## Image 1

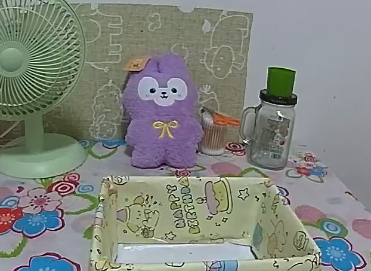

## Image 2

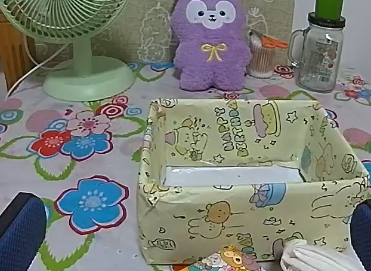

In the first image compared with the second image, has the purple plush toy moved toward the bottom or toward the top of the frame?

Toward the bottom

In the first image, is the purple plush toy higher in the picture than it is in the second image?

No

